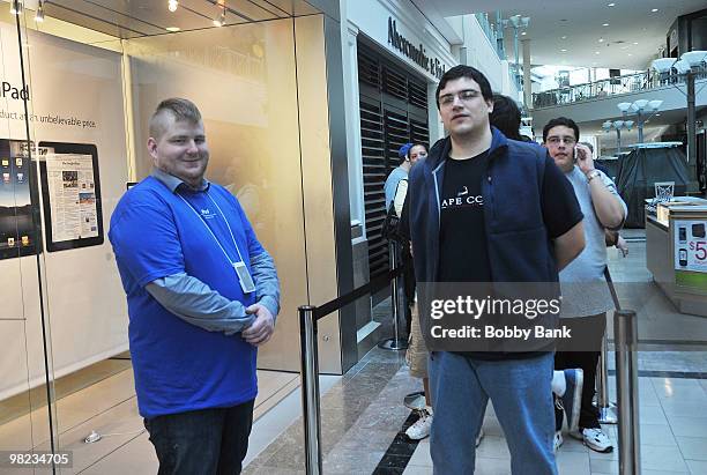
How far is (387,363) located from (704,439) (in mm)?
2417

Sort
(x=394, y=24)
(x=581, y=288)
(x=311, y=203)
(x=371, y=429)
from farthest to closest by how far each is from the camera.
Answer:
(x=394, y=24)
(x=311, y=203)
(x=371, y=429)
(x=581, y=288)

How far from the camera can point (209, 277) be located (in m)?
1.98

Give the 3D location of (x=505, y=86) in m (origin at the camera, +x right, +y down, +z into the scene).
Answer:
(4.98, -4.96, 20.78)

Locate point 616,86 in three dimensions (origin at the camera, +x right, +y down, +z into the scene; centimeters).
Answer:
(1261, -726, 3044)

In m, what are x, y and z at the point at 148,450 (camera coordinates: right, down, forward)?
(-1.15, 1.19, 3.55)

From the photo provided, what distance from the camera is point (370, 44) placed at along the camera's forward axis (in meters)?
6.74

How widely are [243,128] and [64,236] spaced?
1731mm

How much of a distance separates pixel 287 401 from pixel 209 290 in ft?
8.83

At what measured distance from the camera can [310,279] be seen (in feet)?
16.1

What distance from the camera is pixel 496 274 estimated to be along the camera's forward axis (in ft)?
6.41

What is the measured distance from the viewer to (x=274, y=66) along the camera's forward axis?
4828mm

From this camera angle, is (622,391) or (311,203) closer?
(622,391)

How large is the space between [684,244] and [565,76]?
1347 inches

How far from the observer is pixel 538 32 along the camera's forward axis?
23562 millimetres

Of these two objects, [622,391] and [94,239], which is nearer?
[622,391]

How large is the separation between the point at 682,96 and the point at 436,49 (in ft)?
72.9

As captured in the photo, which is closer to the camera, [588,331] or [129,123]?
[588,331]

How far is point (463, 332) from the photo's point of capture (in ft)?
6.83

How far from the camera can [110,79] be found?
4008mm

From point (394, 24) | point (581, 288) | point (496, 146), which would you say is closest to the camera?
point (496, 146)

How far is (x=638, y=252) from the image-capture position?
12.1 meters

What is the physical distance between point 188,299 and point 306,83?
10.7 ft
